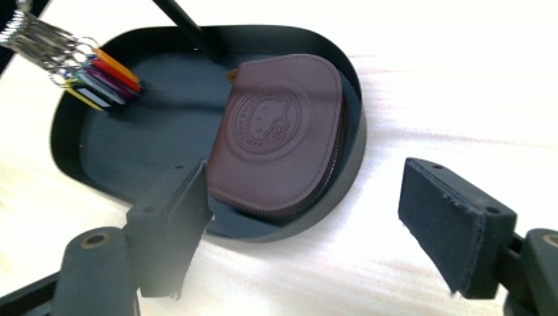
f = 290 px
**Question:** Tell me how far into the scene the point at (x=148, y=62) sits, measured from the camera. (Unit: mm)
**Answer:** 296 millimeters

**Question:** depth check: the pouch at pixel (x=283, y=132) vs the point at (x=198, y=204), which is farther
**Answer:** The pouch at pixel (x=283, y=132)

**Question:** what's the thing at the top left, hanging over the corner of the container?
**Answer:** bunch of keyrings with colourful tags

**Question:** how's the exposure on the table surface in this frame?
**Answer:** It's very bright and looks washed out, close to overexposed.

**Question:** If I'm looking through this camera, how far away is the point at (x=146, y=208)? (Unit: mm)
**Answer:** 69 millimeters

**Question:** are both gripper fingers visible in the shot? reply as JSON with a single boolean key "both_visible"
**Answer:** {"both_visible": true}

